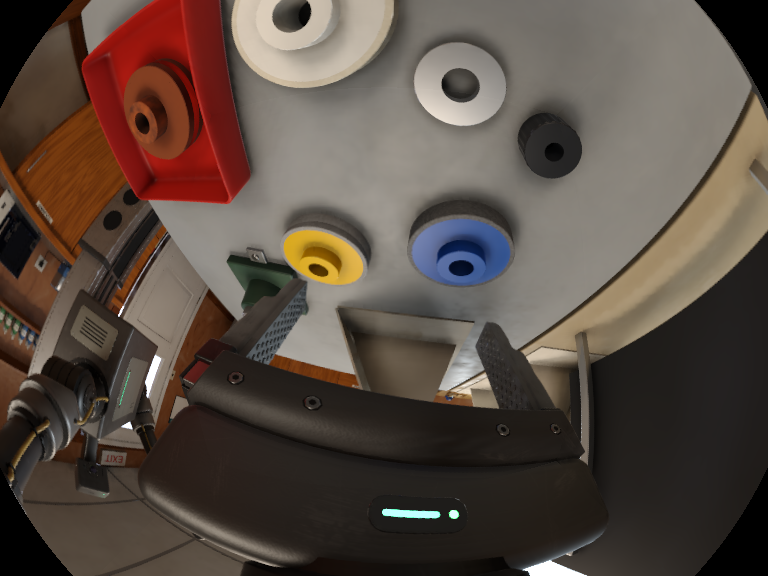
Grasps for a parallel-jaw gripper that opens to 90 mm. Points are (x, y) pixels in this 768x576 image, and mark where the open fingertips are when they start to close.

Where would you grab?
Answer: [[511, 167], [581, 116]]

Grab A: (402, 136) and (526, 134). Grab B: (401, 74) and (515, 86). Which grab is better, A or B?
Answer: B

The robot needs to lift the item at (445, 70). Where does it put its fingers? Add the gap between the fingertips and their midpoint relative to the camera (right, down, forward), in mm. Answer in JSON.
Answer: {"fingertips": [[400, 101], [520, 68]], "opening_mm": 72, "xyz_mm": [41, -112, 103]}

